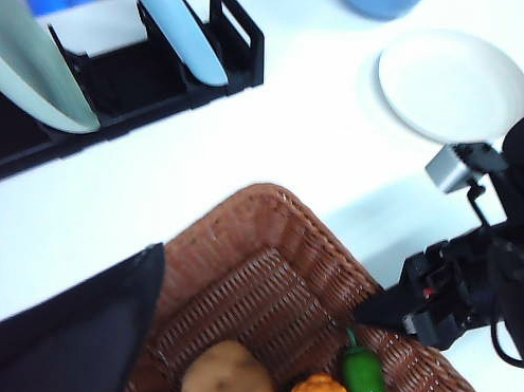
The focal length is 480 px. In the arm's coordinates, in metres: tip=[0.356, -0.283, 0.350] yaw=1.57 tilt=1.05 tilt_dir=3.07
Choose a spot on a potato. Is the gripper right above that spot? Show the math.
Potato: at (234, 391)
Going straight down, the gripper lands: below the image
Gap right in the image ≈ -0.036 m
Gap up in the image ≈ 0.025 m
Image right, in the arm's axes = (cos(yaw), sin(yaw)) = (cos(1.57), sin(1.57)) = (0.001, 1.000)
Image up, in the arm's axes = (-sin(yaw), cos(yaw)) = (-1.000, 0.001)
Move = gap right × image right + gap up × image up = -0.036 × (0.001, 1.000) + 0.025 × (-1.000, 0.001) = (-0.025, -0.036) m
Goal = tip + move = (0.356, -0.283) + (-0.025, -0.036) = (0.331, -0.319) m
Distance to move = √((-0.025)² + (-0.036)²) = 0.044 m
Lined up (within 0.02 m)? 0.044 ≥ 0.02, so no
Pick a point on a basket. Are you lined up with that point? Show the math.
Basket: at (260, 276)
Going straight down, the gripper lands: below the image
Gap right in the image ≈ -0.027 m
Gap up in the image ≈ 0.135 m
Image right, in the arm's axes = (cos(yaw), sin(yaw)) = (cos(1.57), sin(1.57)) = (0.001, 1.000)
Image up, in the arm's axes = (-sin(yaw), cos(yaw)) = (-1.000, 0.001)
Move = gap right × image right + gap up × image up = -0.027 × (0.001, 1.000) + 0.135 × (-1.000, 0.001) = (-0.135, -0.027) m
Goal = tip + move = (0.356, -0.283) + (-0.135, -0.027) = (0.221, -0.310) m
Distance to move = √((-0.135)² + (-0.027)²) = 0.138 m
Lined up (within 0.02 m)? 0.138 ≥ 0.02, so no
